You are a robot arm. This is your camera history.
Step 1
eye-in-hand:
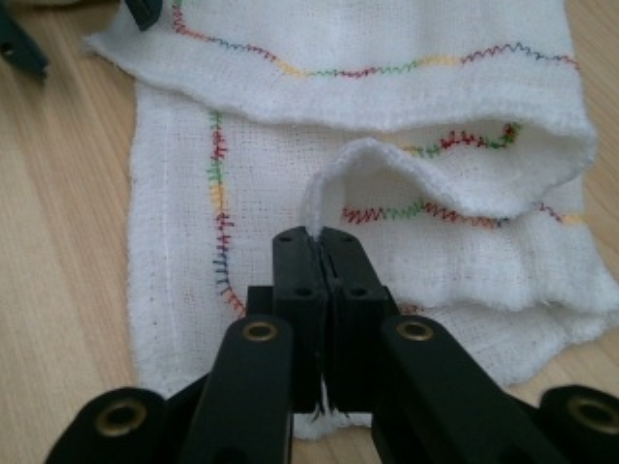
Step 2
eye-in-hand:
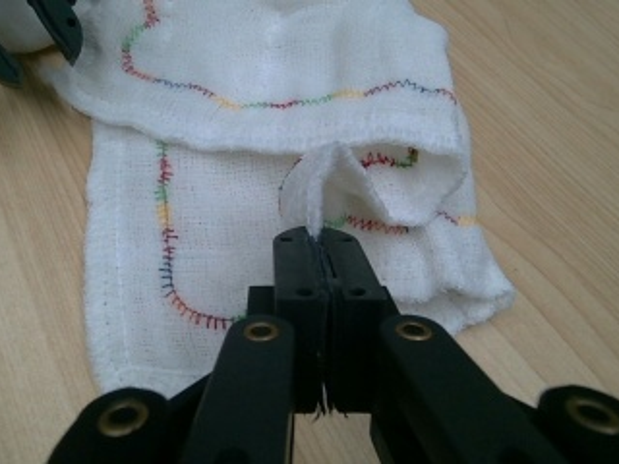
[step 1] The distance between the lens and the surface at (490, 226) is thirteen centimetres.
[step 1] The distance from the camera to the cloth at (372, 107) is fourteen centimetres.
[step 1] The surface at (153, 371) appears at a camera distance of eleven centimetres.
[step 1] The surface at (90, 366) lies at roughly eleven centimetres from the camera.
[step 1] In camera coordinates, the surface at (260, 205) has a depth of thirteen centimetres.
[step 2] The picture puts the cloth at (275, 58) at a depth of nineteen centimetres.
